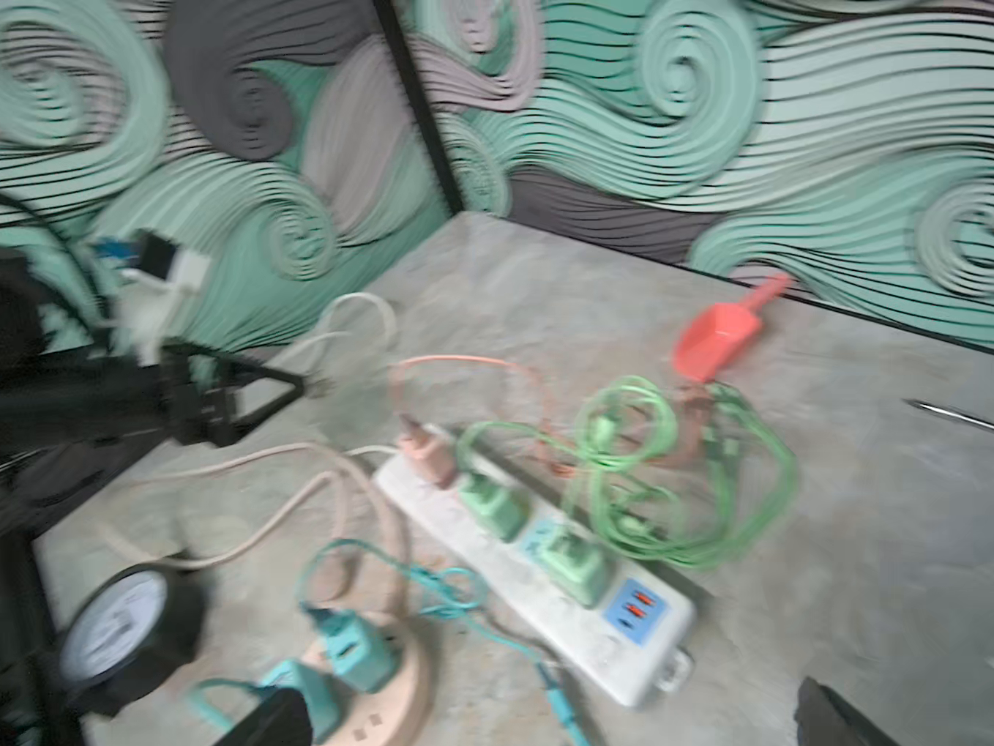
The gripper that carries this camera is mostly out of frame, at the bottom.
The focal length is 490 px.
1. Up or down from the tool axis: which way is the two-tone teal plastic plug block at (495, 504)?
down
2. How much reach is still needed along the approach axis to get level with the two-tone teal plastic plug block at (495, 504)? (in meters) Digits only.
0.237
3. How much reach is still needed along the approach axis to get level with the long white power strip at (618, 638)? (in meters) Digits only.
0.173
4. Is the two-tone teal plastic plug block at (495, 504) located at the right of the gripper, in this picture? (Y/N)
N
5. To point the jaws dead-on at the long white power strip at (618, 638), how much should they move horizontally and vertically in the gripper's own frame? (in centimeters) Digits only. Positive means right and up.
(4.9, -17.4)
